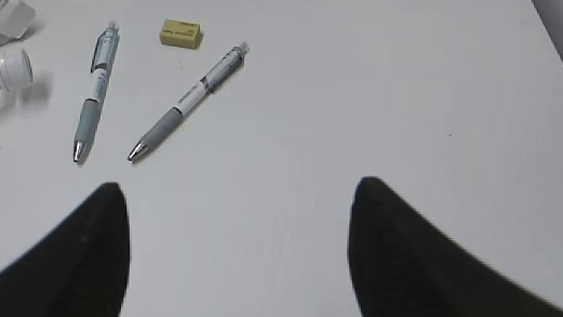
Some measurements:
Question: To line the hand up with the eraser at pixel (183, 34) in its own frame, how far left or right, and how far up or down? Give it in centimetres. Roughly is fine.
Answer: 4 centimetres to the left / 6 centimetres down

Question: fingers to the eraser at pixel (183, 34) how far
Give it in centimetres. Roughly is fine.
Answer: about 36 centimetres

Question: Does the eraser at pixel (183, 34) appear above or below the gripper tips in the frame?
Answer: above

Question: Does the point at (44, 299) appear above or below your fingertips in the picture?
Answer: below

